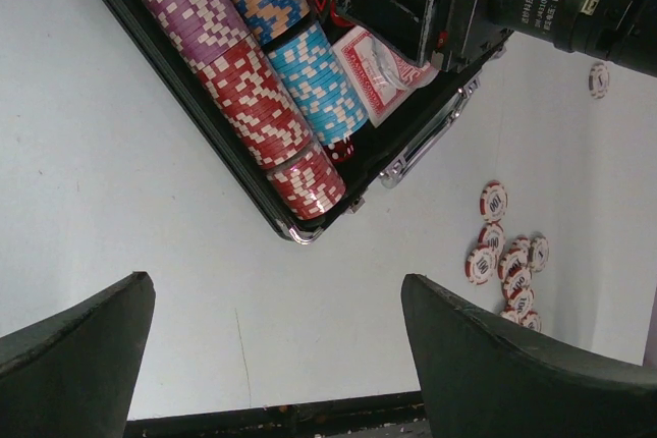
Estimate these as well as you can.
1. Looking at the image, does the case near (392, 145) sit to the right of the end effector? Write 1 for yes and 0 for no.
1
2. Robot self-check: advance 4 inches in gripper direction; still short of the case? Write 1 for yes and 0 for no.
1
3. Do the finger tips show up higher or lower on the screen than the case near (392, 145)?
lower
